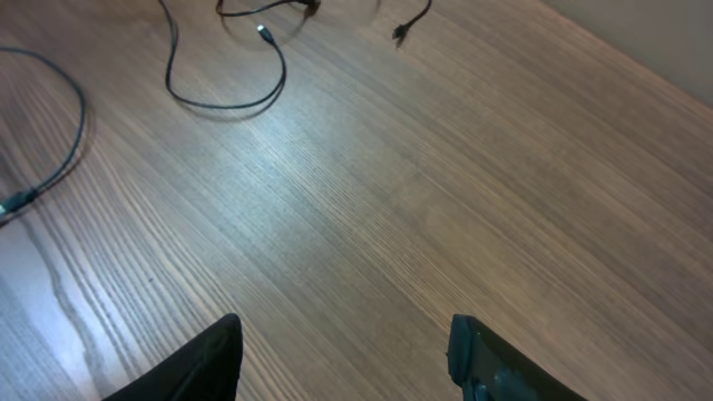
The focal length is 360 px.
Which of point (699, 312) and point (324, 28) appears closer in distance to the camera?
point (699, 312)

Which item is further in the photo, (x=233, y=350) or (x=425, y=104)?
(x=425, y=104)

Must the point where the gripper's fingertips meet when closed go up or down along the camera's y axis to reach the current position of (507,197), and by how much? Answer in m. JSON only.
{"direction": "up", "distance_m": 0.037}

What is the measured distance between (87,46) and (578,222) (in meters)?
0.600

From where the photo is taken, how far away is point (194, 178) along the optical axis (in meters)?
0.382

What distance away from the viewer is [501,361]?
0.225 feet

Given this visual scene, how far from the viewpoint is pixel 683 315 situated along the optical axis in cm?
32.7

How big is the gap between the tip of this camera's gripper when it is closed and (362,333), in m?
0.250

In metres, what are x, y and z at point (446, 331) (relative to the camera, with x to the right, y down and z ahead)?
(0.085, 0.120, 0.328)

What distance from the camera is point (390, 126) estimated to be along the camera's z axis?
397 millimetres

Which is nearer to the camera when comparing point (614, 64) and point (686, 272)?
point (686, 272)

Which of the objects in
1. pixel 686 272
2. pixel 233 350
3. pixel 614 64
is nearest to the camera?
pixel 233 350

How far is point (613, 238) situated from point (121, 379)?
48.0 cm

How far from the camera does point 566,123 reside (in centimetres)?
39.3

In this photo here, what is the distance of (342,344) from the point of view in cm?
32.6

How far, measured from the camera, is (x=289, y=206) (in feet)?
1.212

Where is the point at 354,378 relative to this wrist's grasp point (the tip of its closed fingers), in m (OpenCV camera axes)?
(0.002, 0.122, 0.222)

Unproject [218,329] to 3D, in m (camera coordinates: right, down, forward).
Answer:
(-0.030, 0.029, 0.080)

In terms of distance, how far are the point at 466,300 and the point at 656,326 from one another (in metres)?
0.172

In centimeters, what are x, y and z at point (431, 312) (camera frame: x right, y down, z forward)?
(7.3, 10.4, 33.3)

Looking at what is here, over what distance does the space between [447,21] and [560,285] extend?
328 millimetres

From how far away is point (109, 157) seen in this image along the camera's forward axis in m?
0.392

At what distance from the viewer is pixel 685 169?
372mm

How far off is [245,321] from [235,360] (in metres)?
0.266

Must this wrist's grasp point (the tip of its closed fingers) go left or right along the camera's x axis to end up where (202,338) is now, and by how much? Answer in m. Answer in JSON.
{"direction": "left", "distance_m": 0.032}

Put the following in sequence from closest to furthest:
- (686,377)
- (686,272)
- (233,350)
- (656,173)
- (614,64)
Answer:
(233,350) < (686,377) < (686,272) < (656,173) < (614,64)

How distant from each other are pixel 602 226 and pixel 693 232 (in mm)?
87
